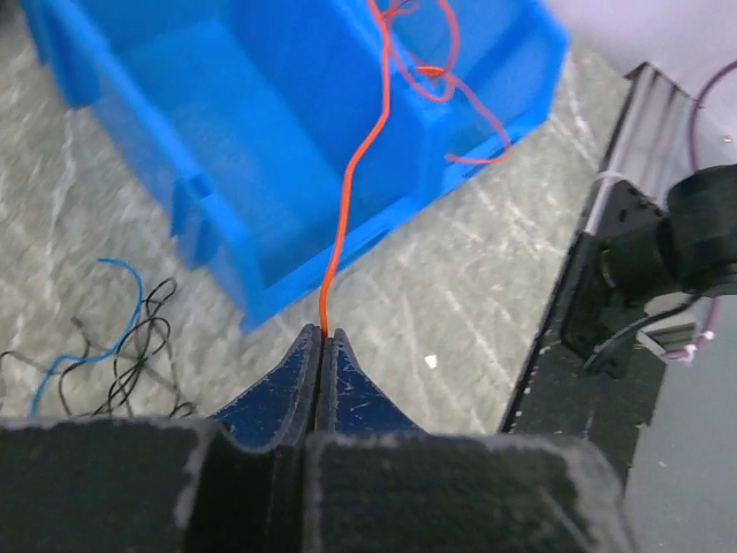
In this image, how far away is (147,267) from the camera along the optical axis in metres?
0.318

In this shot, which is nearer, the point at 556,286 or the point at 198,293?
the point at 198,293

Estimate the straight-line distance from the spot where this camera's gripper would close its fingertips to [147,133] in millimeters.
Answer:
151

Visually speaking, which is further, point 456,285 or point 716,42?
point 716,42

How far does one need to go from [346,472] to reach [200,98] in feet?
1.255

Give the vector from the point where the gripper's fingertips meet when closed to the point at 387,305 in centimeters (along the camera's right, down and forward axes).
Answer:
(2.6, 0.4, 22.8)

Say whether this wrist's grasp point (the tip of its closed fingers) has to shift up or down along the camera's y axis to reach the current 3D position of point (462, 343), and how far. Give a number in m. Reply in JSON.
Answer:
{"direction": "down", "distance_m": 0.034}

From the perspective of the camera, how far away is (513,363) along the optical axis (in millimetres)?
405

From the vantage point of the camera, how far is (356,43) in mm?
301

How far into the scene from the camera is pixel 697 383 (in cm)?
47.5

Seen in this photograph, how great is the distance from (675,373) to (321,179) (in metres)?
0.370

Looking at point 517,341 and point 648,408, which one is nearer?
point 517,341

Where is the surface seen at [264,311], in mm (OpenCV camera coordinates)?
(-59, 20, 277)

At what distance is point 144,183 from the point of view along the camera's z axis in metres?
0.328

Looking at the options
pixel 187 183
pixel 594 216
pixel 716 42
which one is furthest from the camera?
pixel 716 42

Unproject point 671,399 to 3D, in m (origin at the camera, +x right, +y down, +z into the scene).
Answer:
(0.274, 0.111, 0.457)

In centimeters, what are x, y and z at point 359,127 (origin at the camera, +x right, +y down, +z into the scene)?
(-0.6, -10.2, 34.0)

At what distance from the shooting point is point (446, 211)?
424 millimetres

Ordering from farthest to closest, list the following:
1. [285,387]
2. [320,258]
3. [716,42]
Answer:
[716,42] > [320,258] > [285,387]

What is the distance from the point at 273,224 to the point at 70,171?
0.137 m

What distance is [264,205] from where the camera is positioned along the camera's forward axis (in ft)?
1.177

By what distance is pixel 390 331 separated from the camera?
372mm

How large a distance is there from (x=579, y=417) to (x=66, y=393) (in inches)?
14.80

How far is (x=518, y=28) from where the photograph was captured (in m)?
0.384

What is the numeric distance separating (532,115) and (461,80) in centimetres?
7.4

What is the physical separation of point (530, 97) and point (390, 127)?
6.17 inches

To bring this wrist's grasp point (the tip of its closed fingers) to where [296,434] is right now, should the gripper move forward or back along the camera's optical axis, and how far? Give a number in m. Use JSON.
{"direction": "back", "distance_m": 0.075}
